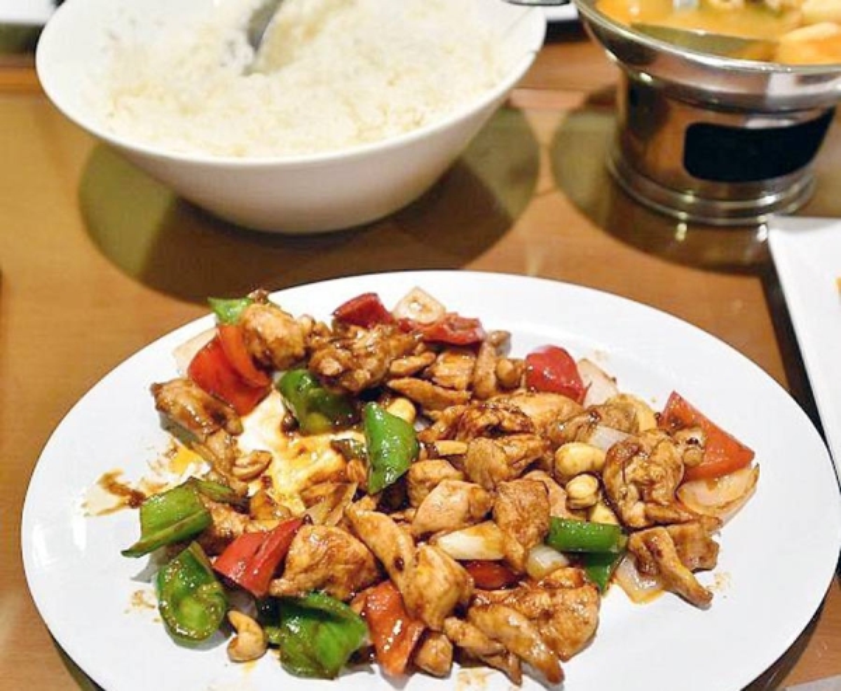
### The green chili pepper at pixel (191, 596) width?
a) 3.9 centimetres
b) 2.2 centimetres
b

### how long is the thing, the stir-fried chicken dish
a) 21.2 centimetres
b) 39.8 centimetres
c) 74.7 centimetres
a

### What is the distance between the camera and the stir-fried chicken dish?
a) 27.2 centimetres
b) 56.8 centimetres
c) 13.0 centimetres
b

